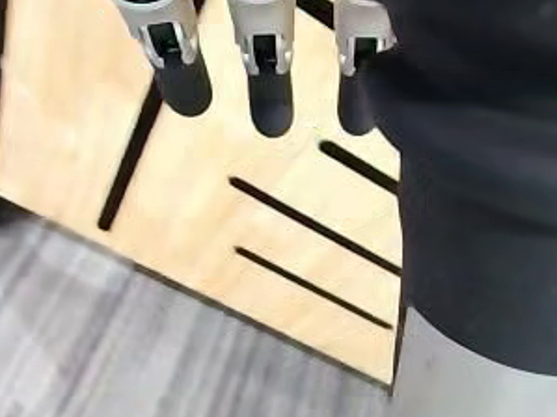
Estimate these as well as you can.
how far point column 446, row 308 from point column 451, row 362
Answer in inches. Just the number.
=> 0.3
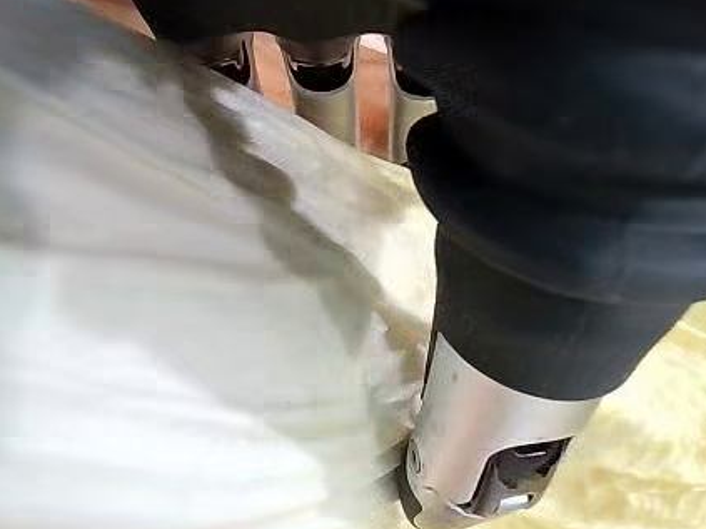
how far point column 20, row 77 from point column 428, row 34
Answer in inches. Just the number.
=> 3.8
